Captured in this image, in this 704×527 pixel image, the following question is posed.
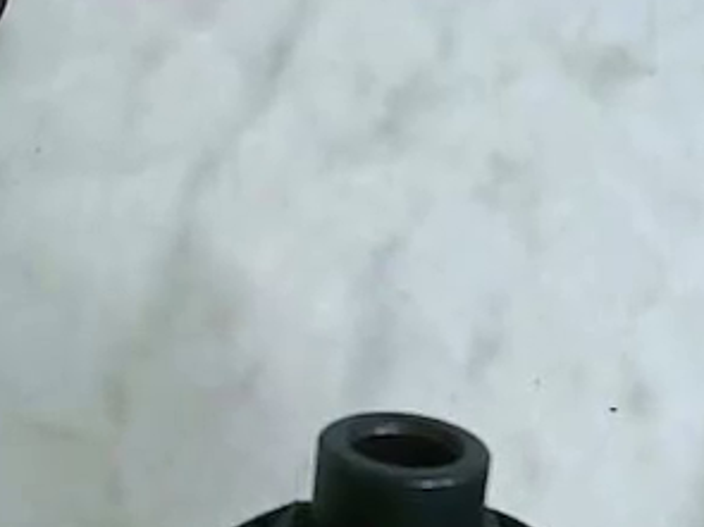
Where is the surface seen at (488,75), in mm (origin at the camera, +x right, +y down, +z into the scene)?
(26, -36, 209)

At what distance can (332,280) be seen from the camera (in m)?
0.188

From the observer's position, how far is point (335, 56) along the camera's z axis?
205 mm

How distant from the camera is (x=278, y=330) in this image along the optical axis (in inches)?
7.22

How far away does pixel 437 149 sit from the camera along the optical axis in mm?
201

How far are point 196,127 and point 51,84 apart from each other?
0.025 m

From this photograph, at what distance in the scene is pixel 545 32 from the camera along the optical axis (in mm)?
215

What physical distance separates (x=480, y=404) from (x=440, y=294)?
0.069 feet

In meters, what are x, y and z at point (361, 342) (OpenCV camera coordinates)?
(0.002, 0.014, 0.185)

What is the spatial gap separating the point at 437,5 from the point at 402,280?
58mm

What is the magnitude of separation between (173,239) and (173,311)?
13mm

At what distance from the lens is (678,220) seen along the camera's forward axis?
0.203 meters

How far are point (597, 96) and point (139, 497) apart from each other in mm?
114

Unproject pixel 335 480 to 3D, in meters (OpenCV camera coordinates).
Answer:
(-0.002, 0.024, 0.117)

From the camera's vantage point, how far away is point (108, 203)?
0.616ft

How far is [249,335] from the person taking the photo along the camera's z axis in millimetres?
182

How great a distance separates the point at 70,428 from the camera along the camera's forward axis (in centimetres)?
17.2

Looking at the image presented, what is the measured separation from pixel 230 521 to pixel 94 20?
93 millimetres
